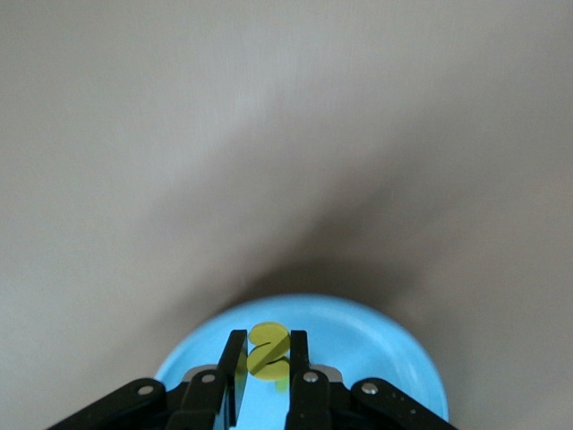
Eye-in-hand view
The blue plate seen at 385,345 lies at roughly 9 inches from the camera.
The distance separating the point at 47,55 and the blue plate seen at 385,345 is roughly 11 inches.
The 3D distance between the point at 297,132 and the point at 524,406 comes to 10 inches.
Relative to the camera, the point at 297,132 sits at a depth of 8 inches.
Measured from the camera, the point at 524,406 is 10 inches away.
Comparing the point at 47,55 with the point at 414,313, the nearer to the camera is the point at 47,55.
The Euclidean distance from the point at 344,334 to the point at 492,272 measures 4 inches.
